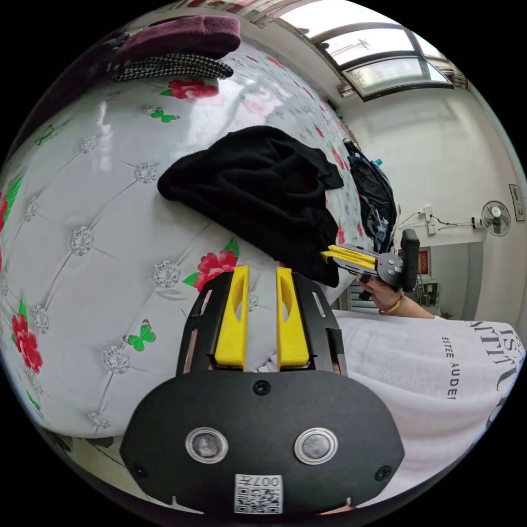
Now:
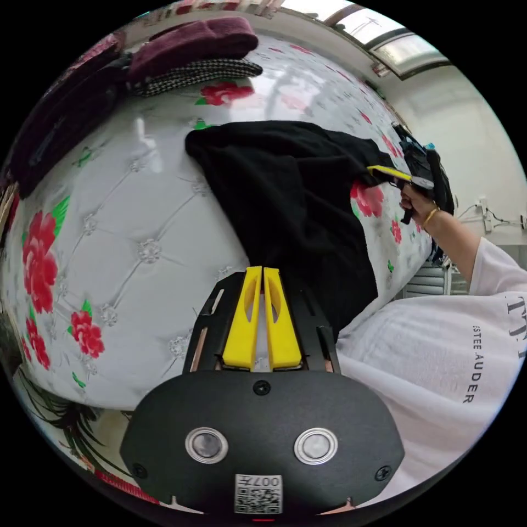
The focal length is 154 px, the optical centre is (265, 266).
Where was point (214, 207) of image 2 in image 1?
[155, 195]
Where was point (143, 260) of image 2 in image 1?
[74, 251]
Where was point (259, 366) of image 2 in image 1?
hidden
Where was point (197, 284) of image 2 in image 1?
[130, 281]
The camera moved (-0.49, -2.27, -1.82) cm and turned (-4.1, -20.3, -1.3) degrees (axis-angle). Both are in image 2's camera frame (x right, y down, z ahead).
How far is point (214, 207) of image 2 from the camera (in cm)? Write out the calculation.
Match in image 1: (155, 195)
Lens distortion: too large to triangulate
Estimated depth ≈ 22.3 cm
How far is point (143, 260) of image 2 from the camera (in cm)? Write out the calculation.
Match in image 1: (74, 251)
Lens distortion: too large to triangulate
Estimated depth ≈ 18.4 cm
